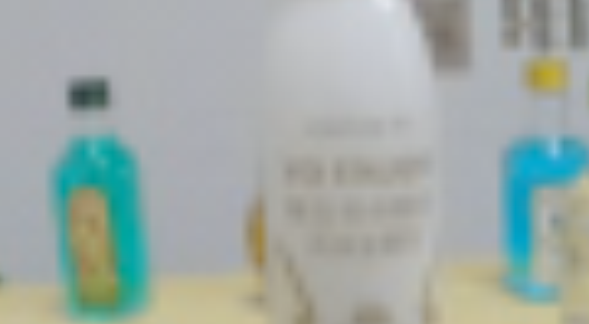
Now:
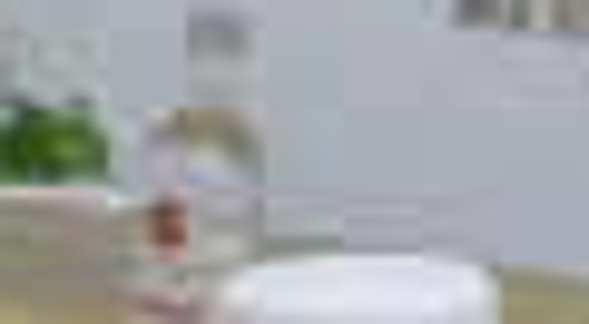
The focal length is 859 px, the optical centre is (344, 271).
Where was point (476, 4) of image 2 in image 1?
hidden
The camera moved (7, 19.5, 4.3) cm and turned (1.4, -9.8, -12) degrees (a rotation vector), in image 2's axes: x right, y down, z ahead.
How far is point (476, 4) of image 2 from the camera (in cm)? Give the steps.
Same point in image 1: hidden, so can't triangulate
Depth ~ 193.4 cm
